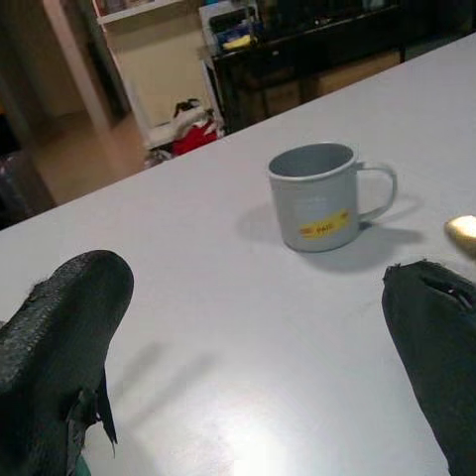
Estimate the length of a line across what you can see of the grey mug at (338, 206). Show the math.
True span ≈ 9.9 cm
Edge pixels: (325, 142), (346, 245)
Span in pixels = √((346 − 325)² + (245 − 142)²) = 105 px
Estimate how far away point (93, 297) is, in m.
0.079
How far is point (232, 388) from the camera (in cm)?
26.9
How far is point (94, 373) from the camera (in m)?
0.079
